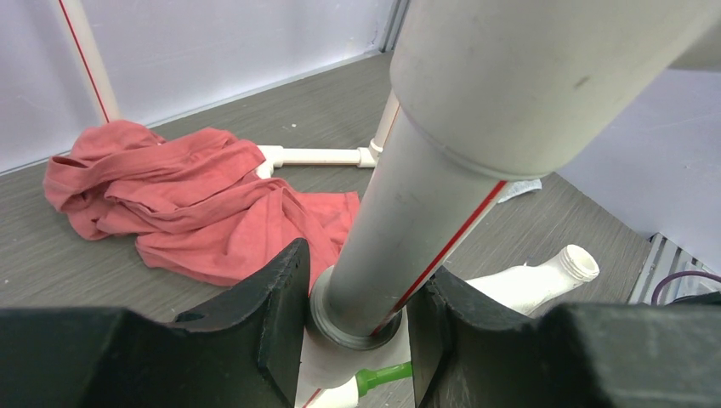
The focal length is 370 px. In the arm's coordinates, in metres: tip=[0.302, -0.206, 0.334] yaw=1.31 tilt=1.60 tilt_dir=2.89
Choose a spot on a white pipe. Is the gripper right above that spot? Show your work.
White pipe: at (93, 59)
Where the gripper would land: below the image
Gap right in the image: about -0.262 m
Gap up in the image: about 0.284 m
Image right, in the arm's axes = (cos(yaw), sin(yaw)) = (cos(1.31), sin(1.31)) = (0.258, 0.966)
Image up, in the arm's axes = (-sin(yaw), cos(yaw)) = (-0.966, 0.258)
Move = gap right * image right + gap up * image up = -0.262 * (0.258, 0.966) + 0.284 * (-0.966, 0.258) = (-0.342, -0.180) m
New position = tip + move = (0.302, -0.206) + (-0.342, -0.180) = (-0.040, -0.386) m
Length of the move = sqrt((-0.342)^2 + (-0.180)^2) = 0.386 m
Lined up (within 0.02 m)? 0.386 >= 0.02, so no
